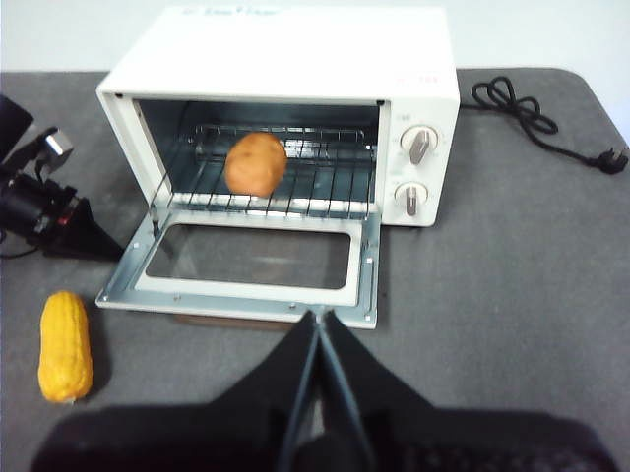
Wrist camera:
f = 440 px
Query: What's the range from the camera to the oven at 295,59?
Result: 467 millimetres
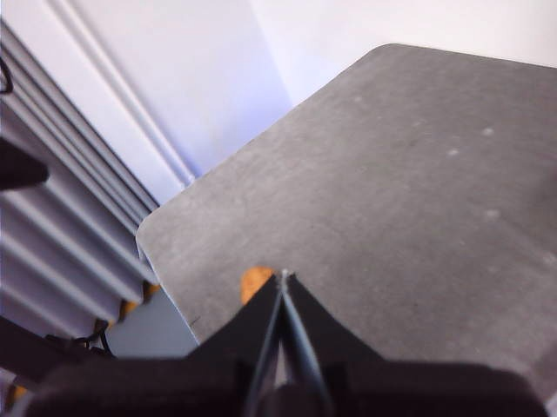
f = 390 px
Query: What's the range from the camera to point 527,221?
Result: 517 millimetres
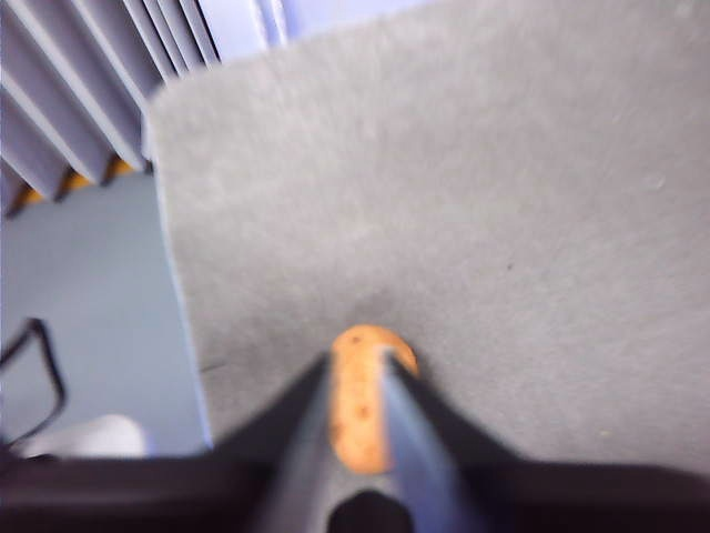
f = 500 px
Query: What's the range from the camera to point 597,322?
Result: 359 millimetres
